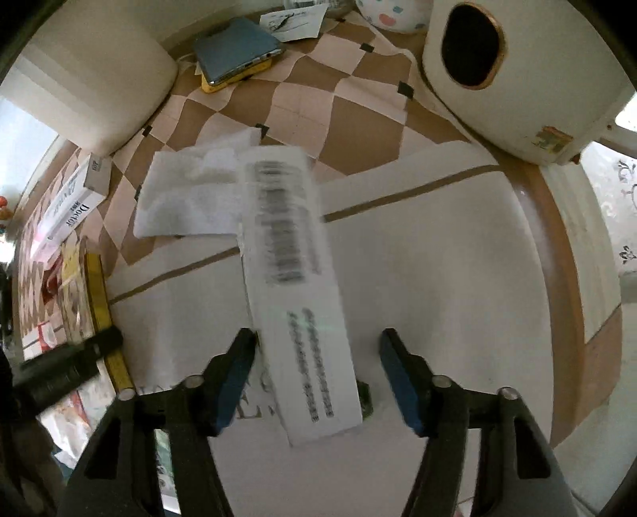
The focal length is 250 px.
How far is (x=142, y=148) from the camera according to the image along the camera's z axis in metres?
0.16

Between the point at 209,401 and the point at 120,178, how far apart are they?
0.21 m

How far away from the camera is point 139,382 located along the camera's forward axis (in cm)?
12.8

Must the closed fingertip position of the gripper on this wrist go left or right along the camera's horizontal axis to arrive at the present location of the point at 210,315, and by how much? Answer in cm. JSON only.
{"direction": "left", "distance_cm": 5.9}

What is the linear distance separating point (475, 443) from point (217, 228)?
207 mm

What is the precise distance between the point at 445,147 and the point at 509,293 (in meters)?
0.10

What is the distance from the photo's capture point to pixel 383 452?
0.10 meters

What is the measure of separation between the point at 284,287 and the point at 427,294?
71 millimetres

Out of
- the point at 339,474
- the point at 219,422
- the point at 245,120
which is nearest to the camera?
the point at 219,422

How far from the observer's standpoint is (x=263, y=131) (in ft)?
0.45

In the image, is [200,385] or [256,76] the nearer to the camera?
[200,385]

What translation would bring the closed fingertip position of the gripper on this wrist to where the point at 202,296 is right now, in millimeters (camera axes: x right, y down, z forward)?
(-65, -19, 0)

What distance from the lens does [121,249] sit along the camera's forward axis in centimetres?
14.6

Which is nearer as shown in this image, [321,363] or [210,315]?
[321,363]

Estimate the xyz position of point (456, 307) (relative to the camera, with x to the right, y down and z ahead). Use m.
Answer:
(0.074, 0.021, 0.109)

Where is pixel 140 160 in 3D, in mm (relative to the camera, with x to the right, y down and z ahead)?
(-151, -93, 156)

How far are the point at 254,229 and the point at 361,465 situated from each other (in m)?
0.14

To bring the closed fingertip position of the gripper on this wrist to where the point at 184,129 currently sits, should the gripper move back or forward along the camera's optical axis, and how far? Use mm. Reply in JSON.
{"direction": "forward", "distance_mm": 23}

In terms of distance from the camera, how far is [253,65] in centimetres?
13.8

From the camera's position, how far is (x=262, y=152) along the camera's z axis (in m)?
0.12

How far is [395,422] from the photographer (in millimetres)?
105

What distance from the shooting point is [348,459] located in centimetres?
10.4

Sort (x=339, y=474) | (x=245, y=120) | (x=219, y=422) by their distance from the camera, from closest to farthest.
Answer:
(x=219, y=422), (x=339, y=474), (x=245, y=120)

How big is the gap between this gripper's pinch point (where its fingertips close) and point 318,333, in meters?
0.02

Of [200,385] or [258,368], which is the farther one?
[258,368]

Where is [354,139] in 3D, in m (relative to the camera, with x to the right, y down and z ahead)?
(0.024, -0.076, 0.129)

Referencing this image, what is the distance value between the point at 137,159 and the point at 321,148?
16.5cm
